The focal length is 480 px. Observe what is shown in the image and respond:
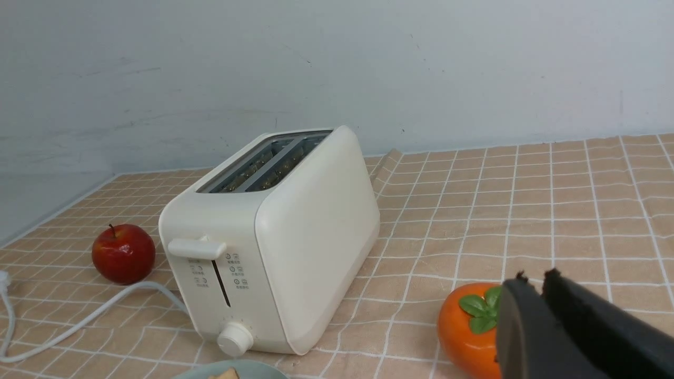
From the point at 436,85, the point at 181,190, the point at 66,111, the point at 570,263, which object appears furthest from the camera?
the point at 66,111

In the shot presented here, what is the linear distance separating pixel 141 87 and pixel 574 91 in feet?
2.794

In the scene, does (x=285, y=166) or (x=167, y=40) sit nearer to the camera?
(x=285, y=166)

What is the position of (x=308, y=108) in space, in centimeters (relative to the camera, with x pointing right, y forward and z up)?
(-7.3, 91.0, 17.2)

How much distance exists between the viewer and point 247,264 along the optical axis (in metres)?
0.402

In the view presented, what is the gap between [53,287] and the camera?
739mm

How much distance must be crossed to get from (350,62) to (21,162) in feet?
3.514

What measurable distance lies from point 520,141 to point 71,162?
3.675ft

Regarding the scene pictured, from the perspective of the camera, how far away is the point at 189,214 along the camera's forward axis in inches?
16.37

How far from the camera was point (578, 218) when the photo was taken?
1.847 feet

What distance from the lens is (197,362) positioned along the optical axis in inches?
19.62

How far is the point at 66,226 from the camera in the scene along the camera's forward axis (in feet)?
3.224

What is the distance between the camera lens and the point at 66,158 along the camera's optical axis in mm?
1268

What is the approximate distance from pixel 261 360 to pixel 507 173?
449 millimetres

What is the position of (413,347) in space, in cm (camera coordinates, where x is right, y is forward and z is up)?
(6.1, 44.3, -13.8)

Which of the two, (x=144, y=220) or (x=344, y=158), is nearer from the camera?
(x=344, y=158)

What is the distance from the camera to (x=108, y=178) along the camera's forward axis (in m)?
1.219

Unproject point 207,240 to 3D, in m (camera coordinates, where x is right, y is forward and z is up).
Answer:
(-0.118, 0.403, -0.036)

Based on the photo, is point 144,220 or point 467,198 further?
point 144,220

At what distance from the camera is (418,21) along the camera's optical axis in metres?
0.759

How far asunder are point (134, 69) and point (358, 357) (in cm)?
84.7

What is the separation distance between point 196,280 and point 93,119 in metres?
0.898

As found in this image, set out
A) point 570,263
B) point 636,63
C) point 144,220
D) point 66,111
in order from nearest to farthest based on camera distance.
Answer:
point 570,263
point 636,63
point 144,220
point 66,111
